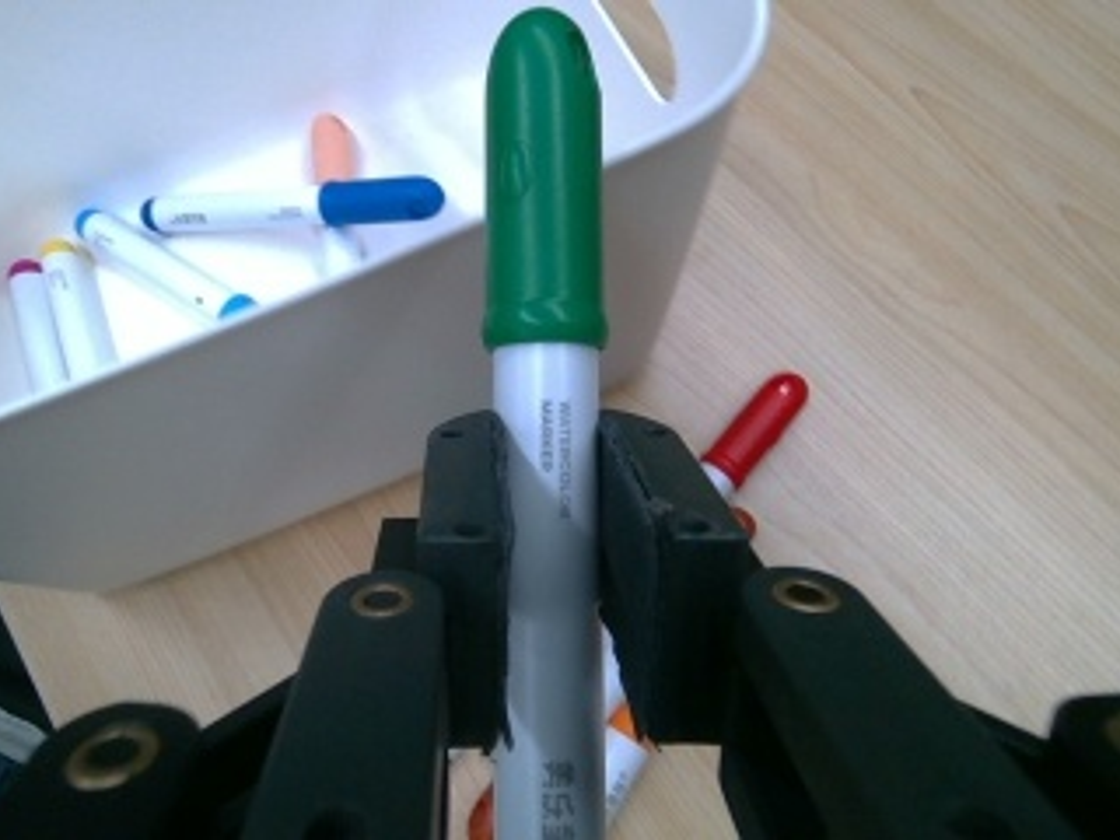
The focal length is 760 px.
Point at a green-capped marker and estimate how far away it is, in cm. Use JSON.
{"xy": [540, 78], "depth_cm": 9.7}
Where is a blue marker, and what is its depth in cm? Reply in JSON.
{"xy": [376, 201], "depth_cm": 27.3}
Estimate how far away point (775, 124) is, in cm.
31.6
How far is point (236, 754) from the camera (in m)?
0.063
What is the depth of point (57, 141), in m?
0.290
